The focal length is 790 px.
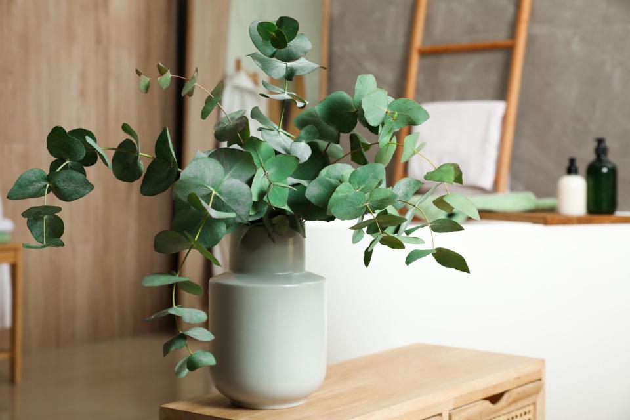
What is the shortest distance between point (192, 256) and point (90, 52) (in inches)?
44.1

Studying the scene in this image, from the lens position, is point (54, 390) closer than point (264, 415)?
No

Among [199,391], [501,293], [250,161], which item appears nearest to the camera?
[250,161]

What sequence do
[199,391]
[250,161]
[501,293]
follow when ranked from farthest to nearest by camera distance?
[199,391] > [501,293] > [250,161]

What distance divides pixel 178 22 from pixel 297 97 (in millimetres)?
3420

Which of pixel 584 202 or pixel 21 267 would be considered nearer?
pixel 584 202

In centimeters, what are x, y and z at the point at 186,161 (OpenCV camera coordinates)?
(-66, -25, 404)

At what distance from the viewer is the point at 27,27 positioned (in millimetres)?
3537

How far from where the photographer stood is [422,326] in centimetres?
195

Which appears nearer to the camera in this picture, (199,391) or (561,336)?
(561,336)

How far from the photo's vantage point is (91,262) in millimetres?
3859

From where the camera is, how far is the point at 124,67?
3.95 metres

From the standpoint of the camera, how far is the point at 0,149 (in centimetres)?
344

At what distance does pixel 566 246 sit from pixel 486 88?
1411mm

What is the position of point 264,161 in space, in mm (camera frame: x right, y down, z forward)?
(-65, -62, 1004)

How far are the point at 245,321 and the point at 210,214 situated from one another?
0.22 meters

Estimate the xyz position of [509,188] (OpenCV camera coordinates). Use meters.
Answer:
(0.78, -0.09, 3.16)

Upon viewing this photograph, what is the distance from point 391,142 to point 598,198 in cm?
139

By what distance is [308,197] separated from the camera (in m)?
1.00

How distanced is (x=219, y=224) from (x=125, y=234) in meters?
3.20

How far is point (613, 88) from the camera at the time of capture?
2.94 meters

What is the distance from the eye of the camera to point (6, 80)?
3467 mm

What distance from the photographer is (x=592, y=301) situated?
6.45ft
